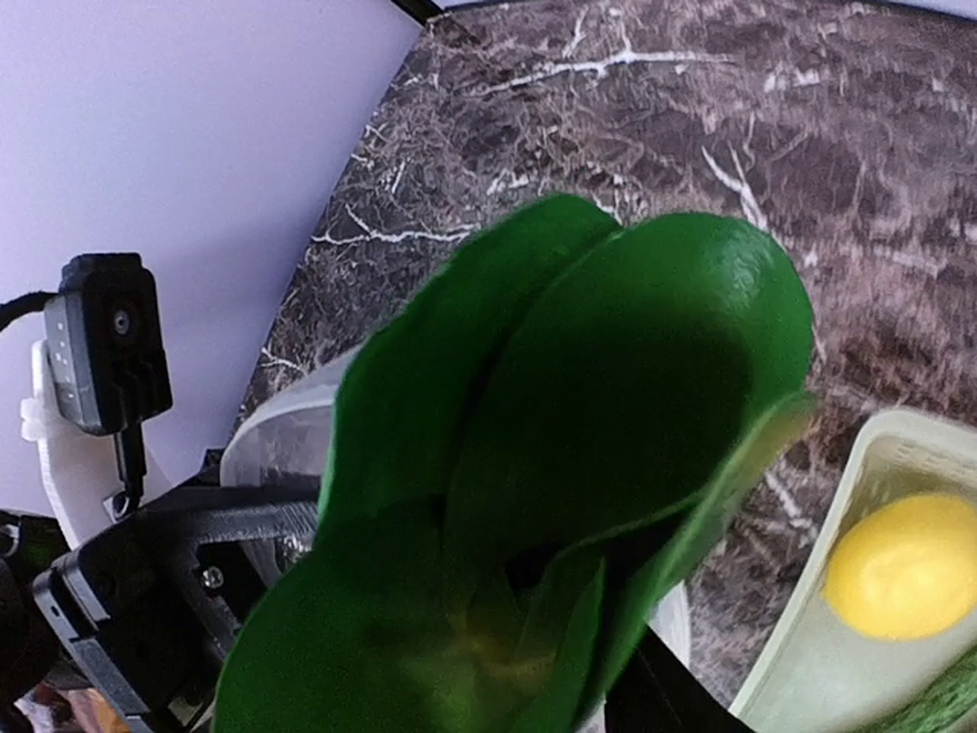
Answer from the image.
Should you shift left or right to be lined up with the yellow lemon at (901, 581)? Looks like right.
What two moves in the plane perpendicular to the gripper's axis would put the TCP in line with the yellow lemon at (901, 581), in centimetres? It's 18cm to the right and 6cm down.
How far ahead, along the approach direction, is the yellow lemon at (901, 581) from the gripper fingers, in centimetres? About 4cm.
